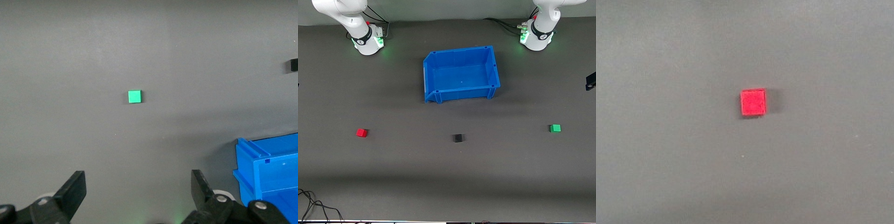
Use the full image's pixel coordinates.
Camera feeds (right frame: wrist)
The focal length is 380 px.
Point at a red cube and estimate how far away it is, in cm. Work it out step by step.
Location: (751, 102)
Opposite edges: (753, 88), (753, 118)
Size in the image = 118 - 88 = 30 px
Actual size ~ 4.4 cm
Distance = focal length * actual size / size in the image = 380 * 4.4 / 30 = 55.7 cm
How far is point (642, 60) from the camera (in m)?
0.59
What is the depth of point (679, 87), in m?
0.60
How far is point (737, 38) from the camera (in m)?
0.58
